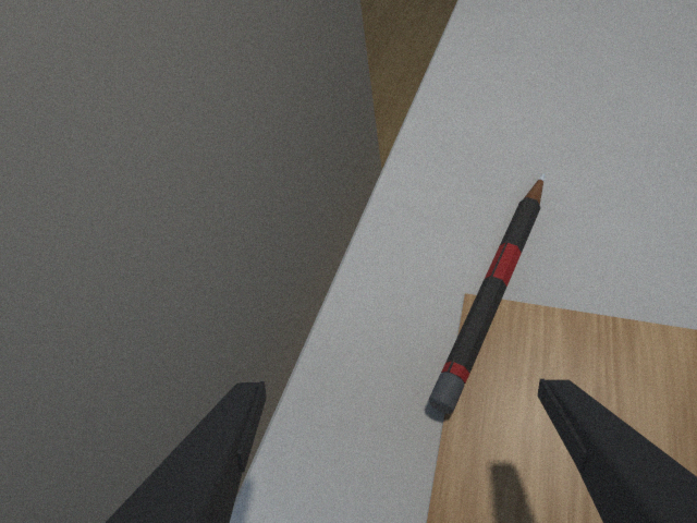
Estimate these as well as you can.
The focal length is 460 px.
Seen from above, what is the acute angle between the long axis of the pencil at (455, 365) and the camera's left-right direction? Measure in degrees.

61

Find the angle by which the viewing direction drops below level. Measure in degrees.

54

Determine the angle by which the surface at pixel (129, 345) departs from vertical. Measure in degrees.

0

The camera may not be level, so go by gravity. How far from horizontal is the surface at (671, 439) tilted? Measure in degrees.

0

